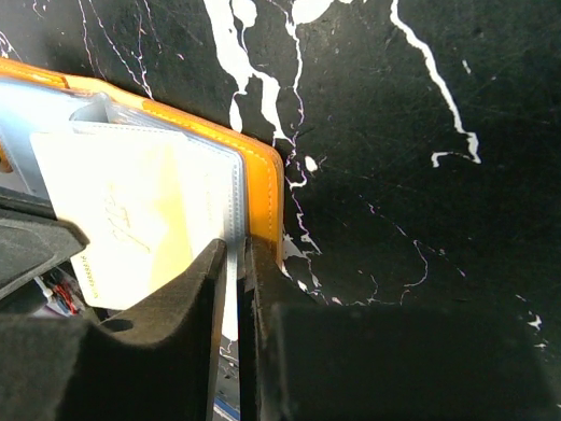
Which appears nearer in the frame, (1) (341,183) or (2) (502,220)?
(2) (502,220)

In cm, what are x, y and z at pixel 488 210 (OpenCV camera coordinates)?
(4.5, 0.0, 9.4)

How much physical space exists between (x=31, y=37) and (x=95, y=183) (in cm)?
7.7

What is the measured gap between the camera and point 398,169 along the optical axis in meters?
0.102

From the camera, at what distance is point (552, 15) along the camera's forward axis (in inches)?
2.69

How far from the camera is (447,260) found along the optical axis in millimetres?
108

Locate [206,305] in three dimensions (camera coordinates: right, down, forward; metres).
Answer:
(-0.019, 0.024, 0.107)

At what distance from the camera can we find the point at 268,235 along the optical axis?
138 mm

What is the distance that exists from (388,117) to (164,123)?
2.93 inches

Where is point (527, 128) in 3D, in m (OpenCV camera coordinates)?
(0.045, -0.015, 0.080)

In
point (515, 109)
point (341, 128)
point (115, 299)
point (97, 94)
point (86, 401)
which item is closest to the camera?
point (86, 401)

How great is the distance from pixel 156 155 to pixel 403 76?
0.278ft

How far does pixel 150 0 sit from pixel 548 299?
0.128 meters

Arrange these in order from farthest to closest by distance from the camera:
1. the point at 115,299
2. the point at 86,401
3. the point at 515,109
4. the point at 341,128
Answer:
the point at 115,299 > the point at 341,128 > the point at 515,109 > the point at 86,401

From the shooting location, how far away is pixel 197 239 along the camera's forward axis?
0.511 feet

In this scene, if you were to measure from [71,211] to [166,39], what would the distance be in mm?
79

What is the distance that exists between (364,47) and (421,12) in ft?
0.045

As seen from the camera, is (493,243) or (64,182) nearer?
(493,243)

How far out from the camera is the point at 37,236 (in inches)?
6.29

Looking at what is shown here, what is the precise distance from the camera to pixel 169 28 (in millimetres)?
120

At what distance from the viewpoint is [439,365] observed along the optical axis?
0.033 m

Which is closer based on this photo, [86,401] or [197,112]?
[86,401]

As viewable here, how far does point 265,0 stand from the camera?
0.317ft
